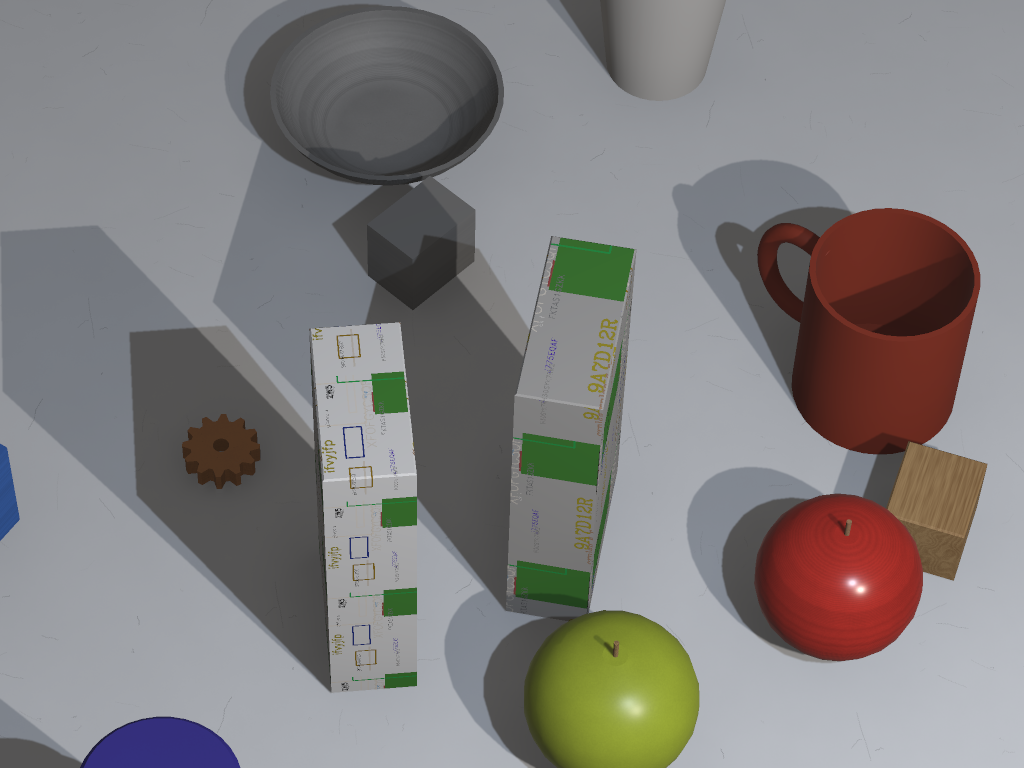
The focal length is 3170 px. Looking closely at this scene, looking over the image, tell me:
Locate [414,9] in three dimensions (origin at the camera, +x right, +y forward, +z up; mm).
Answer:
(-53, 1718, 203)

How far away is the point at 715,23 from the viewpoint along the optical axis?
168.9 cm

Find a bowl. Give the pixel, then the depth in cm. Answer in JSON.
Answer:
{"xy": [387, 94], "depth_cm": 171.8}

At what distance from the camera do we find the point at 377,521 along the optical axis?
1.385 metres

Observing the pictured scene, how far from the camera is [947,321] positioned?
159.4 centimetres

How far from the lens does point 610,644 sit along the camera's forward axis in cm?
142.8

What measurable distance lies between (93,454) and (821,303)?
1.208 ft

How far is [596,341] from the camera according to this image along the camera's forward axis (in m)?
1.404

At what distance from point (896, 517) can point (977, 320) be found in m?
0.166

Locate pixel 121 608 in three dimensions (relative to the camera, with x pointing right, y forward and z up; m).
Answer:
(-0.188, 1.521, -0.108)

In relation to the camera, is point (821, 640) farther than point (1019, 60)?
No

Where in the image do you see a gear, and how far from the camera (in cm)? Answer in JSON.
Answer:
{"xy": [224, 440], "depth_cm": 157.1}

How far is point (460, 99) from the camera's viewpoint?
5.610 ft

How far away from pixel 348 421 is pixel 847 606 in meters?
0.256

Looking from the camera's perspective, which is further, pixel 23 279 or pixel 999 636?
pixel 23 279

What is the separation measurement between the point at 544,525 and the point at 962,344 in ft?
0.776

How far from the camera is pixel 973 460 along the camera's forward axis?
1.538 meters

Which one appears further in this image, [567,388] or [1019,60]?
[1019,60]

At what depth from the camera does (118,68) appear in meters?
1.731
